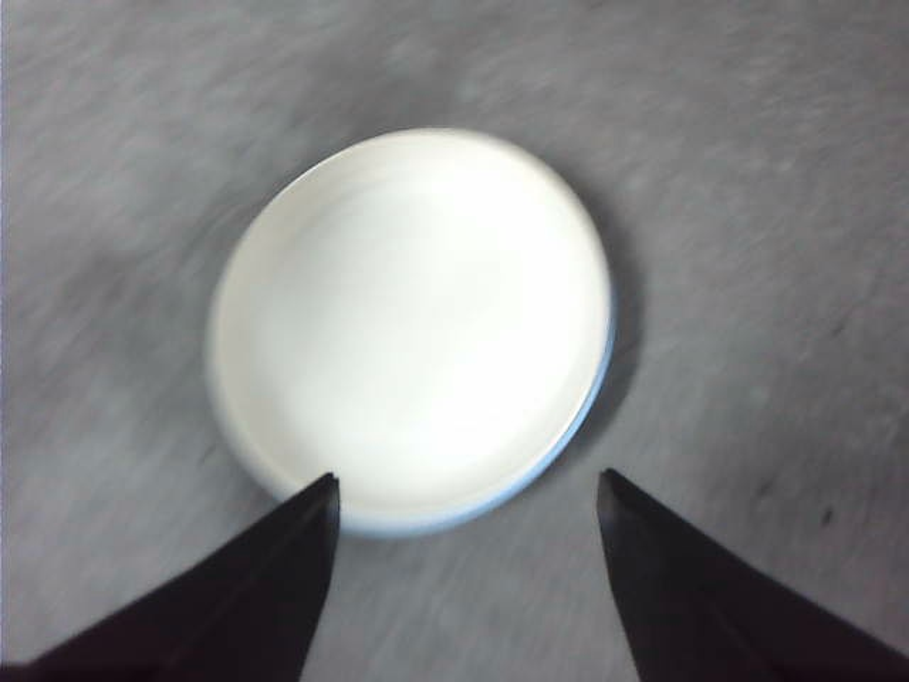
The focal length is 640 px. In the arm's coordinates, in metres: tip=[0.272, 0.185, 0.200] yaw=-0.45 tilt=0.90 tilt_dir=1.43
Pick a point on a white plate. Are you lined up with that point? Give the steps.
White plate: at (414, 327)
Where the gripper would land if lowered vertically: (613, 586)
Error right in the image ≈ -0.087 m
Error up in the image ≈ 0.128 m
Image right, in the arm's axes = (cos(yaw), sin(yaw)) = (cos(-0.45), sin(-0.45)) = (0.900, -0.435)
Image up, in the arm's axes = (-sin(yaw), cos(yaw)) = (0.435, 0.900)
Move = error right × image right + error up × image up = -0.087 × (0.900, -0.435) + 0.128 × (0.435, 0.900) = (-0.023, 0.153) m
Target = tip + move = (0.272, 0.185) + (-0.023, 0.153) = (0.249, 0.338) m
Distance to move = √((-0.023)² + 0.153²) = 0.155 m
Lined up (within 0.02 m)? 0.155 ≥ 0.02, so no
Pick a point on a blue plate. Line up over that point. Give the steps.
Blue plate: at (595, 380)
Where the gripper would land if lowered vertically: (613, 586)
Error right in the image ≈ 0.006 m (measured in the arm's xy plane; from this camera angle, the point appears left of the landing spot)
Error up in the image ≈ 0.080 m
Image right, in the arm's axes = (cos(yaw), sin(yaw)) = (cos(-0.45), sin(-0.45)) = (0.900, -0.435)
Image up, in the arm's axes = (-sin(yaw), cos(yaw)) = (0.435, 0.900)
Move = error right × image right + error up × image up = 0.006 × (0.900, -0.435) + 0.080 × (0.435, 0.900) = (0.040, 0.069) m
Target = tip + move = (0.272, 0.185) + (0.040, 0.069) = (0.312, 0.254) m
Distance to move = √(0.040² + 0.069²) = 0.080 m
Already lined up (within 0.02 m)? 0.080 ≥ 0.02, so no
